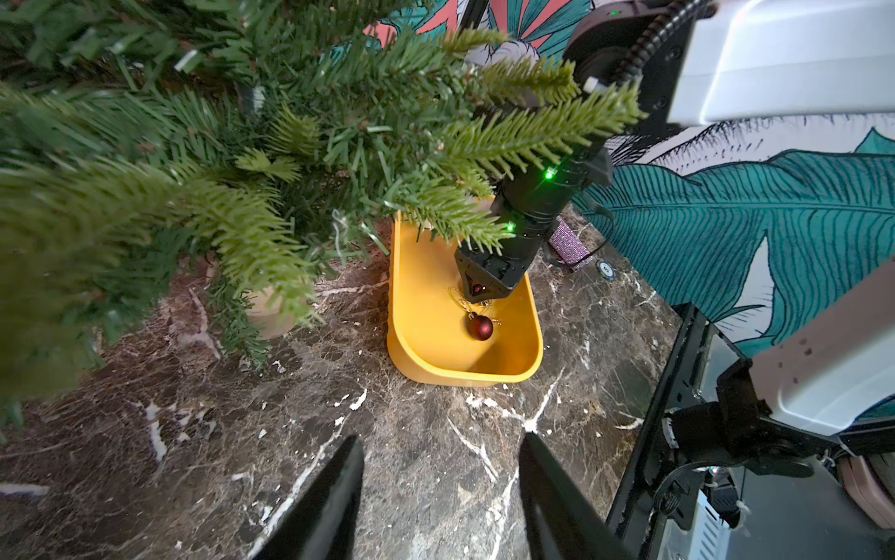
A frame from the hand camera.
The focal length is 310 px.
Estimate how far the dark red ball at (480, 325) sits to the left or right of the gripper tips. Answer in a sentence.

The left/right displacement of the dark red ball at (480, 325) relative to the tool tip is 1.8 inches to the right.

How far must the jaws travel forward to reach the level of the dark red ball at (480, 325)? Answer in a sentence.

The dark red ball at (480, 325) lies ahead of the gripper tips, along the gripper axis, by 9.1 inches.

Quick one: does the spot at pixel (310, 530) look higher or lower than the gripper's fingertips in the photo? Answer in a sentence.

In the photo, the spot at pixel (310, 530) appears lower than the gripper's fingertips.

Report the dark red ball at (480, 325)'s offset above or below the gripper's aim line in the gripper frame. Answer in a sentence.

The TCP, moving up or down in the end effector's frame to center on the dark red ball at (480, 325), needs to go 4.9 inches down.

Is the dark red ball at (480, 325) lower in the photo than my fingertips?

No.

